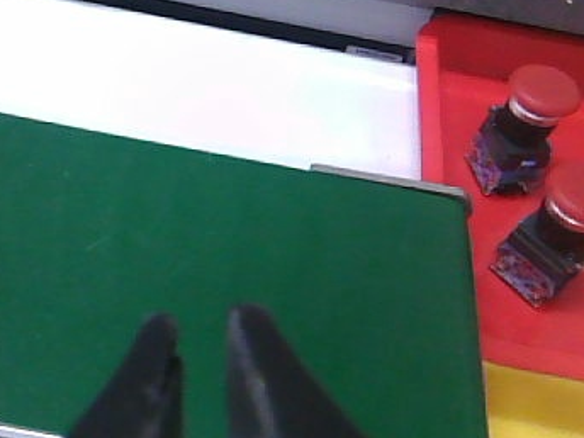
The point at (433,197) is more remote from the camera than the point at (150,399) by 0.31m.
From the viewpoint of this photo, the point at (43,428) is 0.30m away.
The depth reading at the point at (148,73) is 0.51m.
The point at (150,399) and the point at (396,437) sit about 0.25m from each other.
